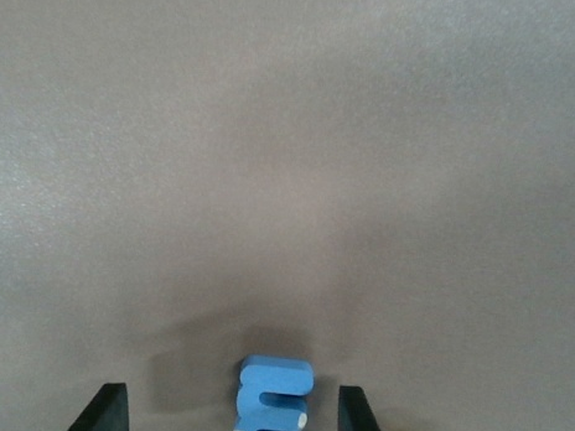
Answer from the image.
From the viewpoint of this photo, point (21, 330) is 15.6 cm away.
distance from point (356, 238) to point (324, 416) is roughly 6.4 cm
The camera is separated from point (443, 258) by 15.6 cm.
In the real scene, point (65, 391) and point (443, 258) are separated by 13.6 cm, point to point.
